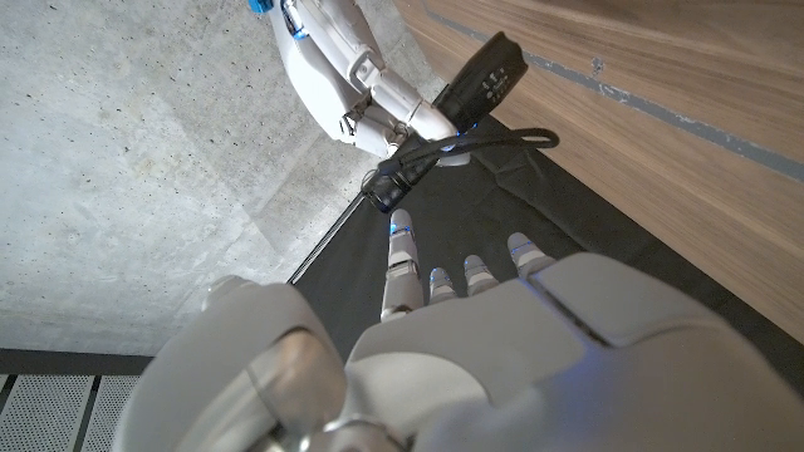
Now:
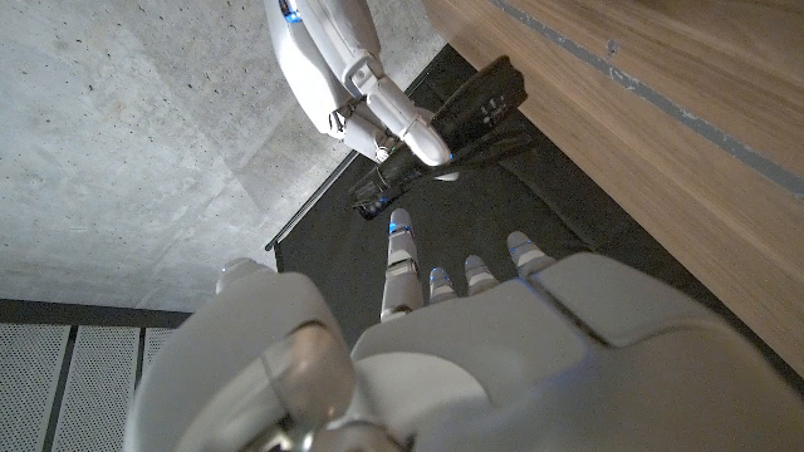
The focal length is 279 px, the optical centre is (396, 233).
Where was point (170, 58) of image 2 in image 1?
[195, 118]
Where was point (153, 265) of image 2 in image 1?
[175, 311]
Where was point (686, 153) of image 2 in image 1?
[692, 159]
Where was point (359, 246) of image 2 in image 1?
[372, 282]
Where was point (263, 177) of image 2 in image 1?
[278, 220]
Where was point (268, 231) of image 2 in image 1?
[283, 273]
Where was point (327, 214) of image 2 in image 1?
[339, 251]
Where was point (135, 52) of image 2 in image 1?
[165, 115]
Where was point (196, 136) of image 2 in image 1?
[217, 185]
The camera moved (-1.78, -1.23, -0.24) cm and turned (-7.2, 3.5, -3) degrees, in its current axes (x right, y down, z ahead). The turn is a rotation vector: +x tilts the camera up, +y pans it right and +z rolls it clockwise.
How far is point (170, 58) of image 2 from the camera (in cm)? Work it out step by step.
Match in image 1: (195, 118)
Lens distortion: small, but non-square pixels can throw off triangulation
Estimated depth ≈ 65.1 cm
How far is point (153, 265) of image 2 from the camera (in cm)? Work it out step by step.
Match in image 1: (175, 311)
Lens distortion: small
Without the rotation = (175, 311) rotated by (7.2, -3.5, 3) degrees = (149, 265)
Parallax in x = 149 - 153 = -4 px, too small to triangulate
Estimated depth ≈ 106.0 cm
